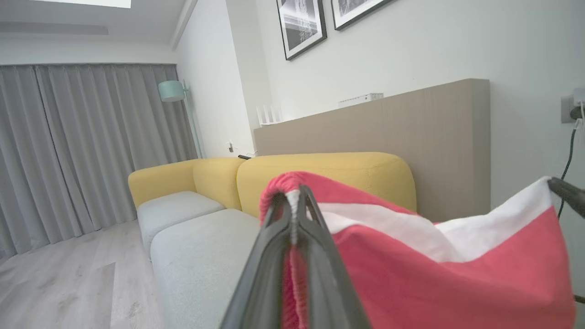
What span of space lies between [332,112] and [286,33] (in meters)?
0.89

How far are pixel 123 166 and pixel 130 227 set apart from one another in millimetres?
858

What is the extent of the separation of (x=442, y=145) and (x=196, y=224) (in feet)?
4.25

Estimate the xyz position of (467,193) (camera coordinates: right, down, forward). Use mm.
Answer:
(612, 65, 769)

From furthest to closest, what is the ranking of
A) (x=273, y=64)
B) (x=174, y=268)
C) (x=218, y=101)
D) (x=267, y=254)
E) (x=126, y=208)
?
(x=126, y=208) → (x=218, y=101) → (x=273, y=64) → (x=174, y=268) → (x=267, y=254)

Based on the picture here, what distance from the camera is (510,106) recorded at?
2.689ft

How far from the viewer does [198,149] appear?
10.781ft

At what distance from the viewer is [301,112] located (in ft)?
5.73

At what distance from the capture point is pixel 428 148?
2.771ft

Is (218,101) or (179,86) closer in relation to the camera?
(218,101)

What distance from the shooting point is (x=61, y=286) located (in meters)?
1.50

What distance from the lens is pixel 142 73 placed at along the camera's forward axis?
9.833 ft

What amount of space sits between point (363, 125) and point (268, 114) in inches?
43.68

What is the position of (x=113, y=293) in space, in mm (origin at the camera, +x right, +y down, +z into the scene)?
(-1135, 750, 1357)

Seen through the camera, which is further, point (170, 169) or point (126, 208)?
point (126, 208)

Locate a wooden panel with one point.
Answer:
(411, 136)

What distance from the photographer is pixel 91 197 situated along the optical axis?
8.837 ft

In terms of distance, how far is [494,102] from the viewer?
855 millimetres
